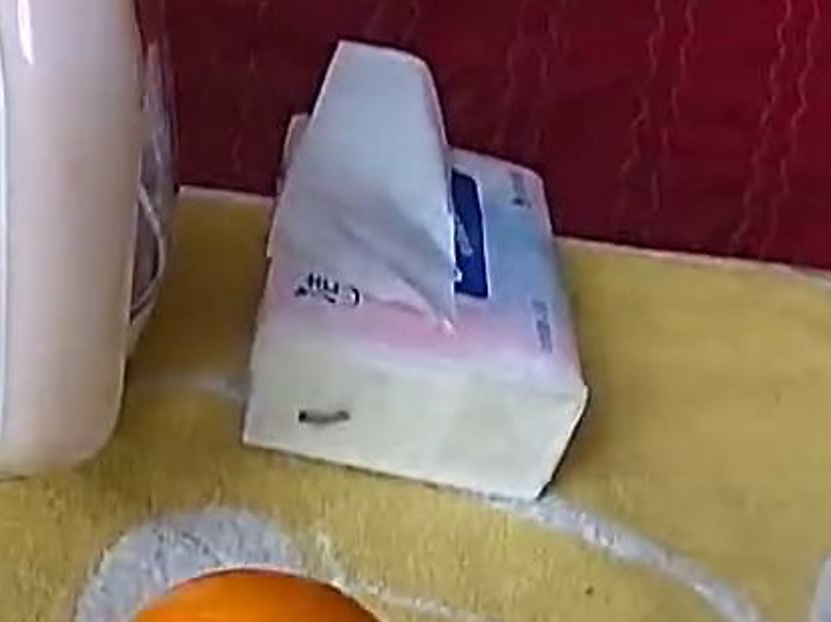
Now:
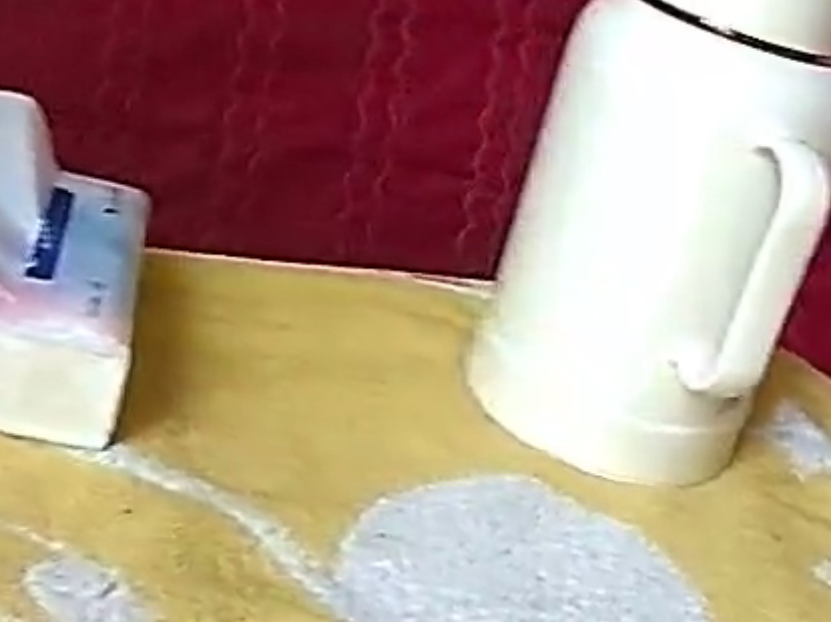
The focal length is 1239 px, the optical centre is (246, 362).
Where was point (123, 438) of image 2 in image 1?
[556, 488]
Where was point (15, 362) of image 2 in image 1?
[446, 400]
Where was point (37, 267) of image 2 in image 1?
[465, 282]
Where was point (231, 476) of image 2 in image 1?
[679, 537]
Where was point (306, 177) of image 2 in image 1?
[588, 123]
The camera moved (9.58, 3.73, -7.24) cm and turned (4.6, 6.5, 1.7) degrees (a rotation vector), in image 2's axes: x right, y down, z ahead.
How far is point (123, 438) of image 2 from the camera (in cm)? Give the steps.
In image 1: (556, 488)
Lens distortion: too large to triangulate
Estimated depth ≈ 44.0 cm
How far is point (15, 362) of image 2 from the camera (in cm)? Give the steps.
In image 1: (446, 400)
Lens distortion: small
Without the rotation = (446, 400) rotated by (-4.6, -6.5, -1.7) degrees = (307, 495)
Disparity in x = 307 - 15 = 292 px
Pixels from centre = 307 - 246 = 61 px
Depth = (focal length · move right - pixels from centre · move ahead) / disparity = (1239 · 9.58 - 61 · (-7.24)) / 292 = (11869.62 - (-441.64)) / 292 = 12311.26 / 292 = 42.2 cm
